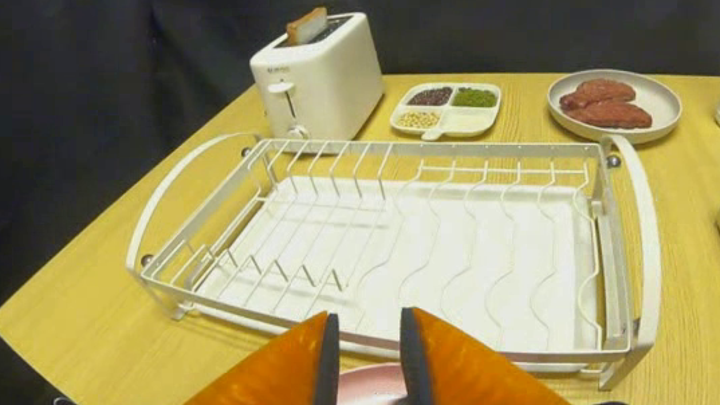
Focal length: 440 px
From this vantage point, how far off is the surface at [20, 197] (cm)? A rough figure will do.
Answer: Approximately 75 cm
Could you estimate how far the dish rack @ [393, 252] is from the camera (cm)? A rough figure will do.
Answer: Approximately 41 cm
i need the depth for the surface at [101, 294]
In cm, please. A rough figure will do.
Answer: Approximately 43 cm
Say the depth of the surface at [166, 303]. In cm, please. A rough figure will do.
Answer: Approximately 40 cm
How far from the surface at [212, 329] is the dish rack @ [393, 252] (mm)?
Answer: Approximately 187 mm
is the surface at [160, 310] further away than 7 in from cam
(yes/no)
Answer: Yes
